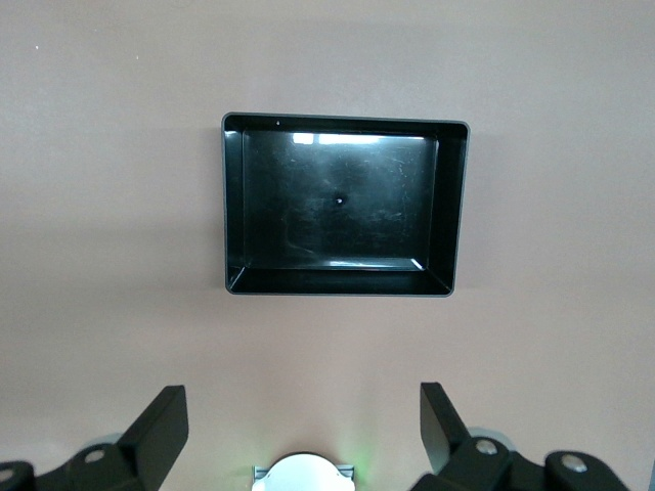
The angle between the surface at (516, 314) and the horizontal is 0°.
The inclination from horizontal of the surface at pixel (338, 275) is 84°.
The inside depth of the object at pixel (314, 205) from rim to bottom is 9 cm.
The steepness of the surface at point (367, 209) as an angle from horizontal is 1°.
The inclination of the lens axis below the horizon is 77°.
